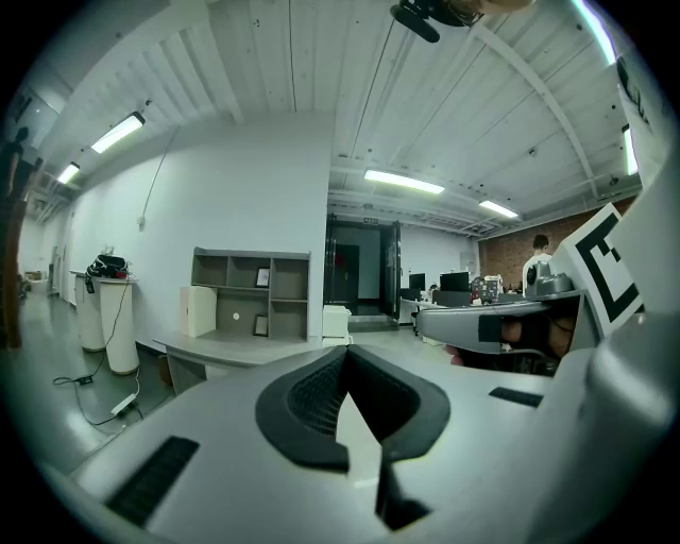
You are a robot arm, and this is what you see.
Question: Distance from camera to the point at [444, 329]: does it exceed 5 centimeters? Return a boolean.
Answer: true

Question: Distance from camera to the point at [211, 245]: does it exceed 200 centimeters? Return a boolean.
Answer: false

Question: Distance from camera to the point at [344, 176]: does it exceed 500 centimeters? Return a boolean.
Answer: false

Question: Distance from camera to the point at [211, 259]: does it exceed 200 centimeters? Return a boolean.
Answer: false

